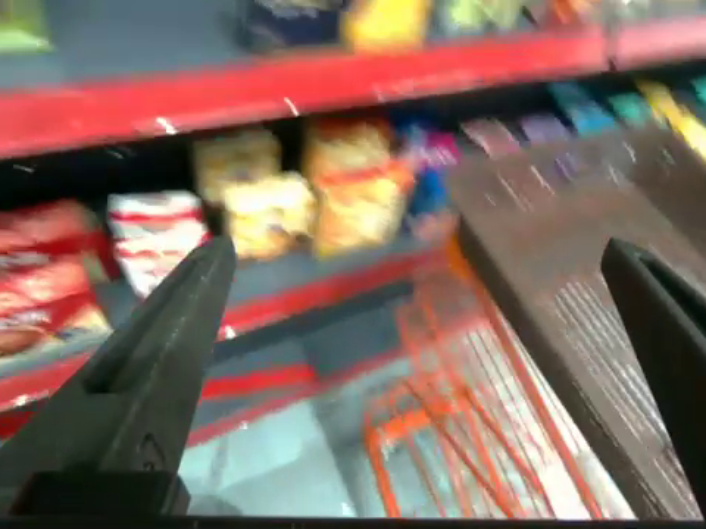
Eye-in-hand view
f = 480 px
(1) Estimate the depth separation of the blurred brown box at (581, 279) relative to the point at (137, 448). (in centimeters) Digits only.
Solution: 42.6
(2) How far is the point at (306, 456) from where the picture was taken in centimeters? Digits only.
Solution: 101.5
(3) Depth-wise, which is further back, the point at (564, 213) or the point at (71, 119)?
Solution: point at (564, 213)
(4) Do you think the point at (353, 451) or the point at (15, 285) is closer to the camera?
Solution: point at (15, 285)
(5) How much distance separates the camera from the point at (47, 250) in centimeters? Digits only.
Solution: 62.2
